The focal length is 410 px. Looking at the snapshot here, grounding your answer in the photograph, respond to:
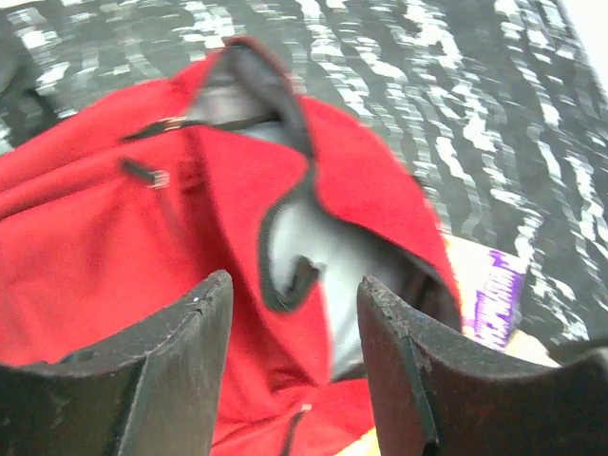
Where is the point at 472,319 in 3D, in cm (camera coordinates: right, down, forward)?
(18.1, 9.9, 44.1)

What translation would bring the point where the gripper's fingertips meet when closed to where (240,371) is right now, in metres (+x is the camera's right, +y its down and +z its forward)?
(-0.050, 0.103, 0.198)

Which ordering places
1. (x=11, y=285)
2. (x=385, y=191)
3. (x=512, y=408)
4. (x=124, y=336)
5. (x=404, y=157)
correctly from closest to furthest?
1. (x=512, y=408)
2. (x=124, y=336)
3. (x=11, y=285)
4. (x=385, y=191)
5. (x=404, y=157)

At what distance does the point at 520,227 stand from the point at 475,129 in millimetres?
133

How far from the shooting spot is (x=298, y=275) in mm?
364

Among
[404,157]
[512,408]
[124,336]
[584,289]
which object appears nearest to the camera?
[512,408]

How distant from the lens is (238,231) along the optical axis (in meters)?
0.338

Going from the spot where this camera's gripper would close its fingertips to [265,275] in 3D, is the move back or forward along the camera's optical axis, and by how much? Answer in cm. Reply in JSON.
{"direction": "forward", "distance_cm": 19.4}

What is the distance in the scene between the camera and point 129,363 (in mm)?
66

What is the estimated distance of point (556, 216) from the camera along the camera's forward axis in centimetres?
52.4

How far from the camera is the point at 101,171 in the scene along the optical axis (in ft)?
1.105

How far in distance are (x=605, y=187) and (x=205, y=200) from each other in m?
0.535

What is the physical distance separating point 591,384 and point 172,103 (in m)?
0.380

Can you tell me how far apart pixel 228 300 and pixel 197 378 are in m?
0.044

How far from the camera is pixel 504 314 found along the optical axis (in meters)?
0.449

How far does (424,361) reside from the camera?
0.073 m

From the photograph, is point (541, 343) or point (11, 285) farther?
point (541, 343)

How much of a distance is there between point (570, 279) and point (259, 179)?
0.418 metres

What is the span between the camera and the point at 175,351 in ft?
0.262

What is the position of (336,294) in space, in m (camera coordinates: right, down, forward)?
(0.030, 0.061, 0.377)

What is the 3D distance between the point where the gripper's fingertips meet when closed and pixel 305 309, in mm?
213

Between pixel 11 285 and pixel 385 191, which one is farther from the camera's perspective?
pixel 385 191

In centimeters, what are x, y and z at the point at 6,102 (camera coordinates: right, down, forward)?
(-26.9, -11.4, 36.4)

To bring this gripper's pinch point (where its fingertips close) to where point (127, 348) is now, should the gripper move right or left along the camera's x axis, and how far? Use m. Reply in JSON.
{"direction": "left", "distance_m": 0.030}

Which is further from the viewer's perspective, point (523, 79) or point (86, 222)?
point (523, 79)

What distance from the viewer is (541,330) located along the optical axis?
1.609 feet

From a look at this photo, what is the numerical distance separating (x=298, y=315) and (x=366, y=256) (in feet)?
0.285
